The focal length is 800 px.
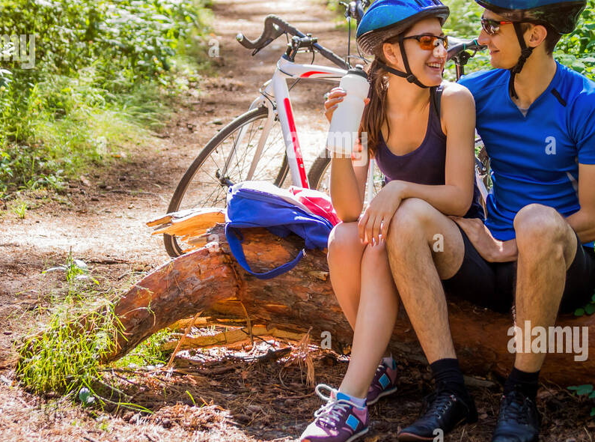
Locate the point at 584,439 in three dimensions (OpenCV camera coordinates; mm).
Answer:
(979, 742, 2718)

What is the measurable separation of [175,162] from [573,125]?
4464 millimetres

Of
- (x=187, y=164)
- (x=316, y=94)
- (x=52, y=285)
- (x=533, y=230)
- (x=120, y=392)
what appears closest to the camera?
(x=533, y=230)

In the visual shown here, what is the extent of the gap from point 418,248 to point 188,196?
1.90 meters

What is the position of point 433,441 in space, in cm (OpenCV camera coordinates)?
(47, 75, 275)

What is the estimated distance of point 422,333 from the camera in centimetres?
286

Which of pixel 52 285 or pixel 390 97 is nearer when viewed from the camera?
pixel 390 97

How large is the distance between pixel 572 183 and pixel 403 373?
106 centimetres

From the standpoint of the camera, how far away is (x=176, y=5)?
9546 mm

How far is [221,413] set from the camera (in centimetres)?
316

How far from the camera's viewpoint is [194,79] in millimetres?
9146

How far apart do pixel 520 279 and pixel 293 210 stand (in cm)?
99

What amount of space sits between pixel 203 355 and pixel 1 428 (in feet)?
3.19

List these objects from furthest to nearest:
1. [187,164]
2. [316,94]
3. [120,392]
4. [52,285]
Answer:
[316,94] > [187,164] > [52,285] > [120,392]

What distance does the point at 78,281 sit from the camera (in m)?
4.08

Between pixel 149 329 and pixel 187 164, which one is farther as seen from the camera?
pixel 187 164

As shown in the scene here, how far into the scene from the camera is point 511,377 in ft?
9.09

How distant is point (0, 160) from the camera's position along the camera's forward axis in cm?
572

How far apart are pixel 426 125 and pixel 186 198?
180 centimetres

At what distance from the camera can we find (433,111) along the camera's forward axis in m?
2.93

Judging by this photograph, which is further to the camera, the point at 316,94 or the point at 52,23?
the point at 316,94

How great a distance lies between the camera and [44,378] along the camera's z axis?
10.6ft

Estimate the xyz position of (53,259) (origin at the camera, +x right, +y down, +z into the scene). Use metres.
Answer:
(-1.37, 0.21, 4.54)
